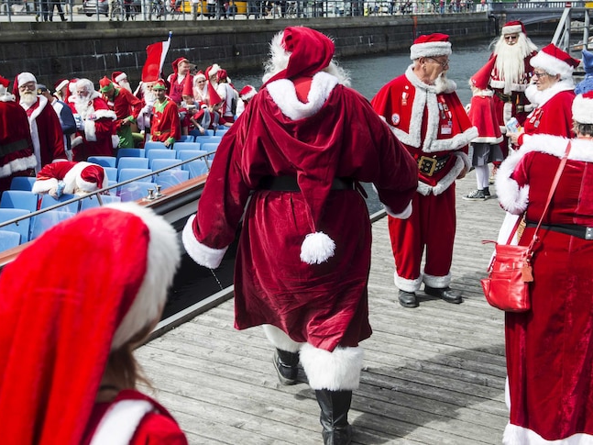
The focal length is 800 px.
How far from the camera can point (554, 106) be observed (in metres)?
5.28

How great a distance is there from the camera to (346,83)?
129 inches

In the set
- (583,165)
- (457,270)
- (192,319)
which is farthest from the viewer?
(457,270)

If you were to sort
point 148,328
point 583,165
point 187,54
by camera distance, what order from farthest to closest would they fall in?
point 187,54 > point 583,165 > point 148,328

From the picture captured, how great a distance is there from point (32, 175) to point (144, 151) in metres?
1.64

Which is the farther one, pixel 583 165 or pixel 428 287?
pixel 428 287

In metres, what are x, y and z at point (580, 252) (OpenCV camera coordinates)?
(1.04, 0.11, 2.92)

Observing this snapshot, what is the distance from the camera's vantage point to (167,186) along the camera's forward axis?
770 cm

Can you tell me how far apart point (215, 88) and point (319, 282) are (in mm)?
9899

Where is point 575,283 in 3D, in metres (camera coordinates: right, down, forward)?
(1.03, 0.22, 2.94)

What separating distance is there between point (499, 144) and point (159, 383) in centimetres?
524

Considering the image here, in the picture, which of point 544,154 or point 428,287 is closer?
point 544,154

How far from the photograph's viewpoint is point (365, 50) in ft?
117

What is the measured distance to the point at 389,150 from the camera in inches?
129

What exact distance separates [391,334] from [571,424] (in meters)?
1.75

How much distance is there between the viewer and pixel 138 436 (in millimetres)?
1317

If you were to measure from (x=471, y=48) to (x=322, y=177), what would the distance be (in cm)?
4145

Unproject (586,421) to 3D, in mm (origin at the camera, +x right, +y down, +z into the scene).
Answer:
(1098, 754, 3026)

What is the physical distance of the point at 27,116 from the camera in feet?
25.1

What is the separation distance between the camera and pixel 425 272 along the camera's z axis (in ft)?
17.2

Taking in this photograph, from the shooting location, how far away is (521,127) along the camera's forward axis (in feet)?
21.1

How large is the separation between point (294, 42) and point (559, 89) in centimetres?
285

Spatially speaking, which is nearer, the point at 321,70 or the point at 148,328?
the point at 148,328
